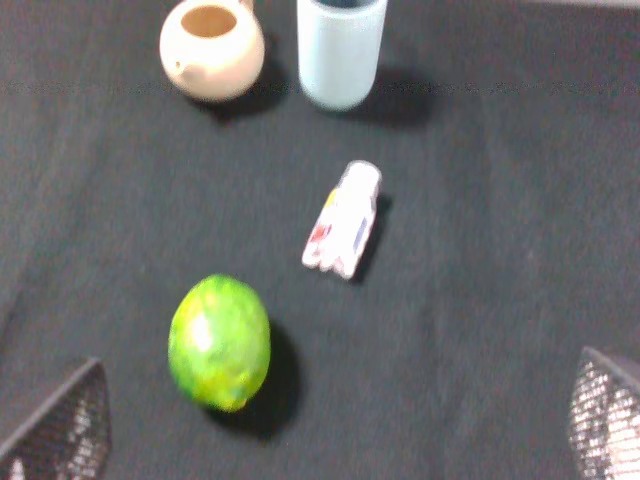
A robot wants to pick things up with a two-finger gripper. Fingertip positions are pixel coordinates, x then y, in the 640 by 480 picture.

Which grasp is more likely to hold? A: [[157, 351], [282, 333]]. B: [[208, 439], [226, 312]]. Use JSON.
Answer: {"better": "A", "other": "finger_hits_object"}

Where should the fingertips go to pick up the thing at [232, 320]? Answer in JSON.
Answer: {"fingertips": [[156, 347], [287, 348]]}

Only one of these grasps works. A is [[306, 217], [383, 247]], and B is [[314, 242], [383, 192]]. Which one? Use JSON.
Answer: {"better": "A", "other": "finger_hits_object"}

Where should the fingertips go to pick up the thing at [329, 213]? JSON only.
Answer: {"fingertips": [[311, 210], [386, 237]]}

